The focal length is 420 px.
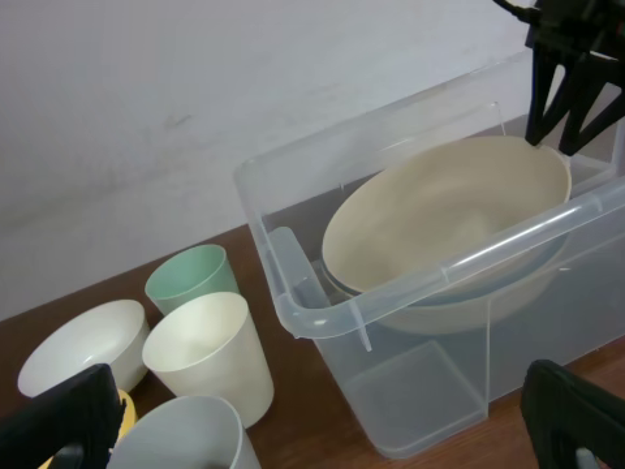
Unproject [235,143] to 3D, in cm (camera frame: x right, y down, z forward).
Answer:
(-10.6, -12.5, 58.7)

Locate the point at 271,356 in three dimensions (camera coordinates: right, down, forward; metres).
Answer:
(-0.036, 0.108, 0.375)

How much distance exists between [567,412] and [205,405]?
19.8cm

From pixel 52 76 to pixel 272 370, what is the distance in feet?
1.44

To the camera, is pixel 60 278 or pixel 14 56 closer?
pixel 14 56

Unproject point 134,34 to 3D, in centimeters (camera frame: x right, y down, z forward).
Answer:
(-21.3, -24.0, 51.1)

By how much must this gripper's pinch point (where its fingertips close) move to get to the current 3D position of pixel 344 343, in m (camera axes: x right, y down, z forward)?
(0.013, 0.017, 0.104)

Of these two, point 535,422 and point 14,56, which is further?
point 14,56

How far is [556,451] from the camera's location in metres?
0.08

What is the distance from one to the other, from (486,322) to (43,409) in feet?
0.67

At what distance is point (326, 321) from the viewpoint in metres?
0.19

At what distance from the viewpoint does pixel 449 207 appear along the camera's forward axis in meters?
0.41

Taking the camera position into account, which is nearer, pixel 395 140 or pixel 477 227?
pixel 477 227

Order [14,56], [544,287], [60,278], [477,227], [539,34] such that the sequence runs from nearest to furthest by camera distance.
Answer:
1. [544,287]
2. [539,34]
3. [477,227]
4. [14,56]
5. [60,278]

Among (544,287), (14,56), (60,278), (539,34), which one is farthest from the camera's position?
(60,278)

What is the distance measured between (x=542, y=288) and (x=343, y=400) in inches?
6.35

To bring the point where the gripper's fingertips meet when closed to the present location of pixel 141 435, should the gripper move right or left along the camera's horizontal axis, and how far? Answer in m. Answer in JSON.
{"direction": "left", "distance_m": 0.094}

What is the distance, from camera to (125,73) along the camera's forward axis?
525 millimetres

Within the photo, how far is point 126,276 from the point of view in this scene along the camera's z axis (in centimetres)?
61.0

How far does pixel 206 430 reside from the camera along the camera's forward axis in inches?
9.42

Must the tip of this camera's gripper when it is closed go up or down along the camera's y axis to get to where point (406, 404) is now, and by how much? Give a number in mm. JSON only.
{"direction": "down", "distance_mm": 62}

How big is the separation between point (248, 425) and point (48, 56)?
0.48 m

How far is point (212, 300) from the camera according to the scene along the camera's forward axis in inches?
12.93

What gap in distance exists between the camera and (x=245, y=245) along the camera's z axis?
1.895ft

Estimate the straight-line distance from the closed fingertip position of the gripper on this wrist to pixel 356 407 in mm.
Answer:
145

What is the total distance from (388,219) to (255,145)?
0.832 ft

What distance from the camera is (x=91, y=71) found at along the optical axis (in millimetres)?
517
